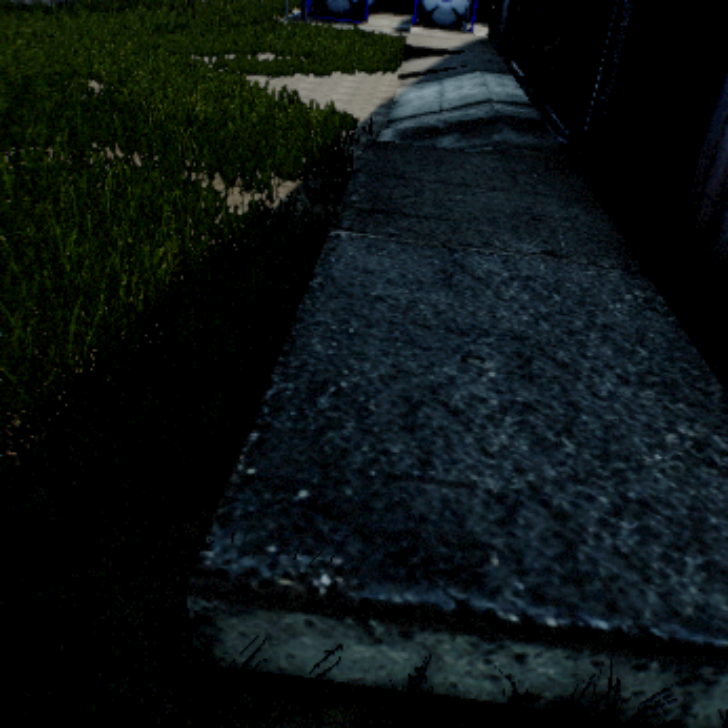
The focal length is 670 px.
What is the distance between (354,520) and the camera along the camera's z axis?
10.7ft

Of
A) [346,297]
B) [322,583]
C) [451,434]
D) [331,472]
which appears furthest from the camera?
[346,297]

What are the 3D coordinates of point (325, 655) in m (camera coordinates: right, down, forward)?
(-0.16, 1.28, 3.03)

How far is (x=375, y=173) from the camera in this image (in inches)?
329

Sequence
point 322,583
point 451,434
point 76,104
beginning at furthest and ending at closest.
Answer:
point 76,104
point 451,434
point 322,583

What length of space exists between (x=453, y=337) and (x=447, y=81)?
47.4 feet

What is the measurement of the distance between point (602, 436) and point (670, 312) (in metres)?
2.16

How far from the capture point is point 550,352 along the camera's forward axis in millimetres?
4851

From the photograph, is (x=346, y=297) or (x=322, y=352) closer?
(x=322, y=352)

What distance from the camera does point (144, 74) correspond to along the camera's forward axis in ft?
46.6

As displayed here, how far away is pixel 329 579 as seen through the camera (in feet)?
9.73

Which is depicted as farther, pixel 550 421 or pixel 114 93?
pixel 114 93

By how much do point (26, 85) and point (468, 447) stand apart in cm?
1173

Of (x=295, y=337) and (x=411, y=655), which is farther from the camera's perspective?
(x=295, y=337)

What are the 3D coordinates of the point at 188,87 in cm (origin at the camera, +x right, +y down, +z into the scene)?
(-352, -561, 1351)

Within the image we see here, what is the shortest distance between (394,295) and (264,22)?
25.6 meters

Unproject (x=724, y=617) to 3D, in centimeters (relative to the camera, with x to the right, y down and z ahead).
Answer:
(159, 111, 296)

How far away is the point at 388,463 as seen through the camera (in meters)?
3.65

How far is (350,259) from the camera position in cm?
596

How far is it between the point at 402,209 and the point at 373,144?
2.83 meters

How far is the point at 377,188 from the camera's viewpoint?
7852 mm

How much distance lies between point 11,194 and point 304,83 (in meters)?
11.5

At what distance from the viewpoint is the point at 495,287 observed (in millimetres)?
5744
